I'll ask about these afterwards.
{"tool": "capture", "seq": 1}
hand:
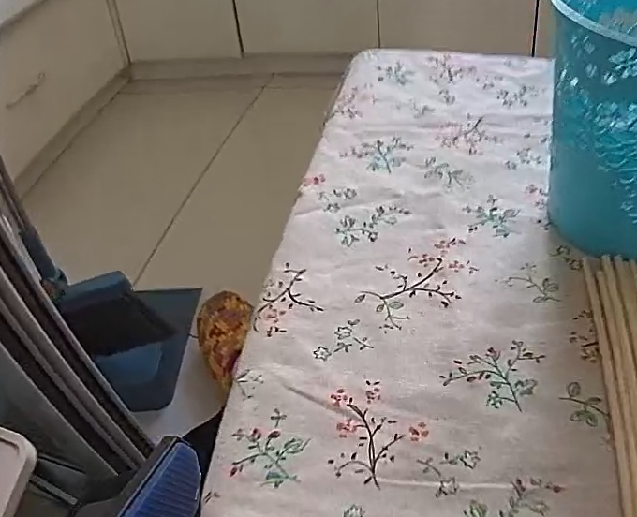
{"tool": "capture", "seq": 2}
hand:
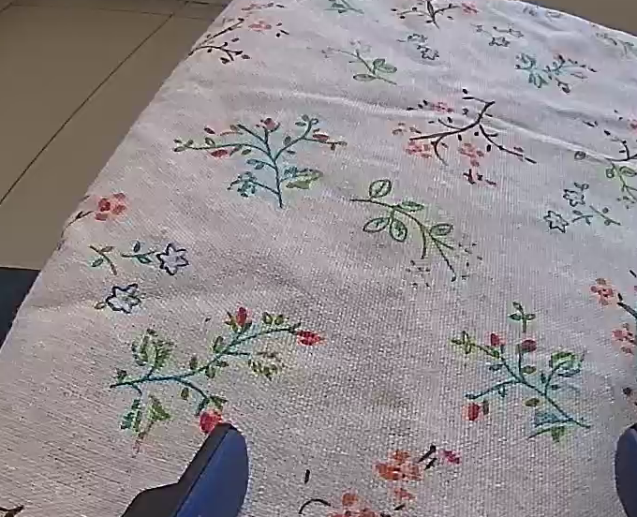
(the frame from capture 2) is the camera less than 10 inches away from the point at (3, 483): Yes.
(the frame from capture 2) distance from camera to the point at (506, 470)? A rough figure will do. The distance between the lens and the point at (506, 470) is 5 inches.
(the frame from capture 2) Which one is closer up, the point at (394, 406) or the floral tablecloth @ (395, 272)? Of the point at (394, 406) and the floral tablecloth @ (395, 272), nearest the camera position is the point at (394, 406).
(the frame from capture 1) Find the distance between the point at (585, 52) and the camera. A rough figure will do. The z-distance from the camera to the point at (585, 52) is 10 inches.
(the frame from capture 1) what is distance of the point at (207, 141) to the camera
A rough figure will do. Judging by eye, the point at (207, 141) is 53 inches from the camera.
